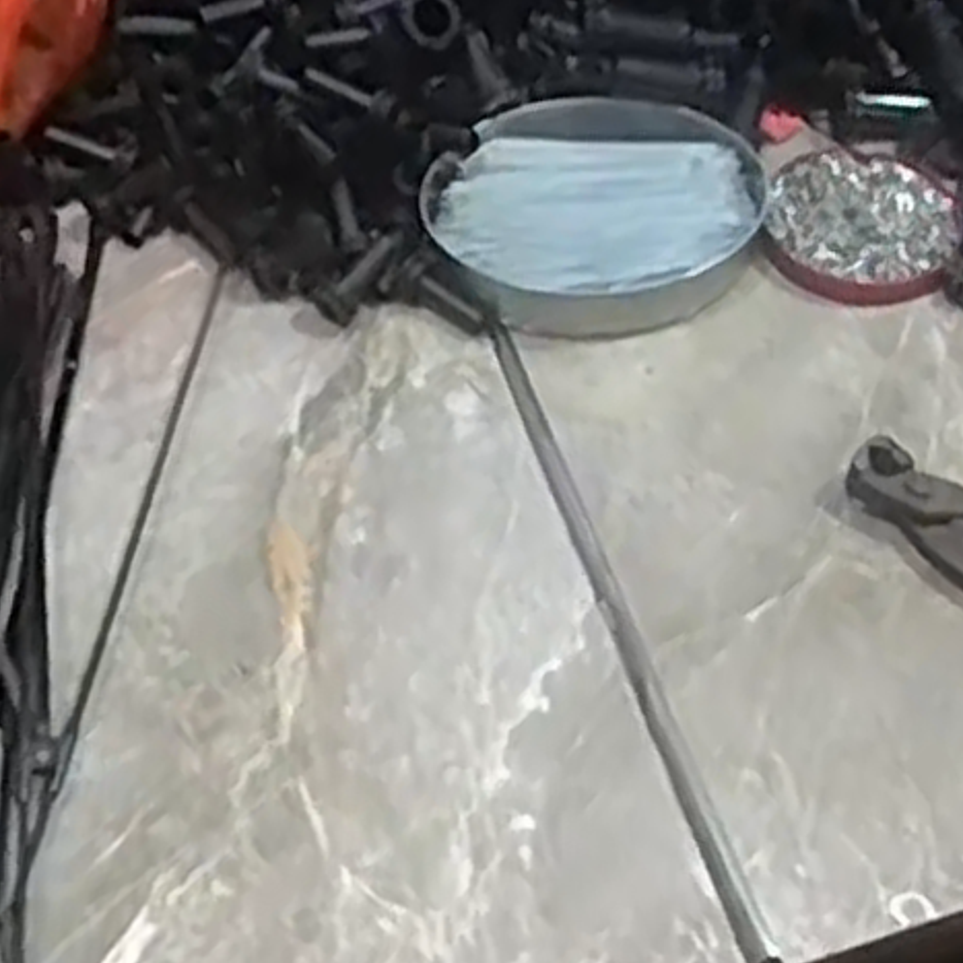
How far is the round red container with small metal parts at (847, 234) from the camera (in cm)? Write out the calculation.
Edge pixels: (762, 225), (958, 225)
Physical span: about 8.0 cm
Span in the image = 958 - 762 = 196 px
Focal length: about 1440 px
Distance from the camera = focal length * physical span / span in the image = 1440 * 8.0 / 196 = 58.8 cm
